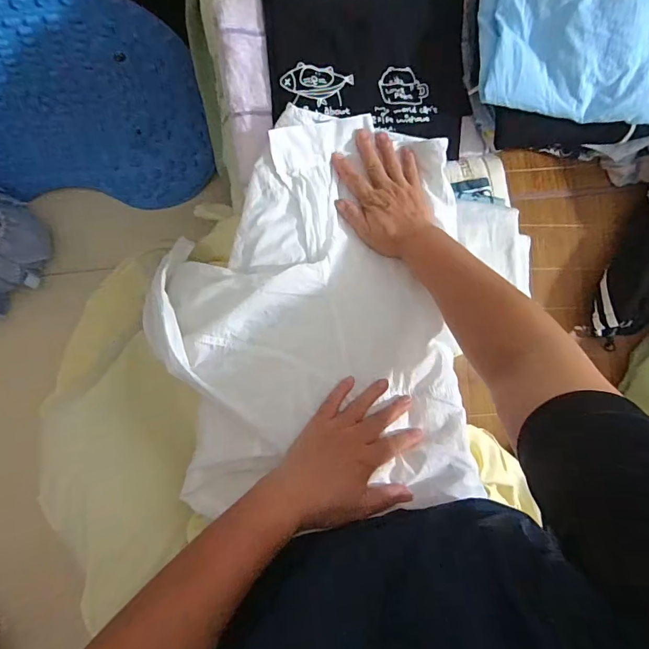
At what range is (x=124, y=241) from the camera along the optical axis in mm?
1094

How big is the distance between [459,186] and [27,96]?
78.6 centimetres

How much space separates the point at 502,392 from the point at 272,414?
21.6cm

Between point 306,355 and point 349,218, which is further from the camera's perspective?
point 349,218

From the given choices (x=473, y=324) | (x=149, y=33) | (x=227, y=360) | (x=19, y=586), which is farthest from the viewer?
(x=19, y=586)

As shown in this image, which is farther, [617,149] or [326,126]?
[617,149]

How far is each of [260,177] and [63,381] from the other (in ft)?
2.225

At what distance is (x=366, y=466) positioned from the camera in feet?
1.287

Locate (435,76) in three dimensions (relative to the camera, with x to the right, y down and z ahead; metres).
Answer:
(0.146, -0.326, 0.530)

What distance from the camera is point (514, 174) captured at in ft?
1.992

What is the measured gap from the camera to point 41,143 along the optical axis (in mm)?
872

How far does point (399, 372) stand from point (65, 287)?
122.7 cm

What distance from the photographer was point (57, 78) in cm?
75.3

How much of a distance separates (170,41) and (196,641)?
0.885 m

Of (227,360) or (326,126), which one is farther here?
(326,126)

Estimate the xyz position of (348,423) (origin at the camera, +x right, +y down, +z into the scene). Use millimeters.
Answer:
(25, 98, 421)

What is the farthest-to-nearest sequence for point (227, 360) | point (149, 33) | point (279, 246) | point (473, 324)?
point (149, 33)
point (279, 246)
point (227, 360)
point (473, 324)

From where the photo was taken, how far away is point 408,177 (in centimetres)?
52.2

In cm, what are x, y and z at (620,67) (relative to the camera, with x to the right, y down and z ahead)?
(35.3, -30.6, 46.9)

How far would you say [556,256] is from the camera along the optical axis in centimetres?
61.1

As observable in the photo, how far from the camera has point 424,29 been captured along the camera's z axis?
0.521 m

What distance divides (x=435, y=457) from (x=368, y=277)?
0.209 metres

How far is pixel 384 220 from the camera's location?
1.621 ft
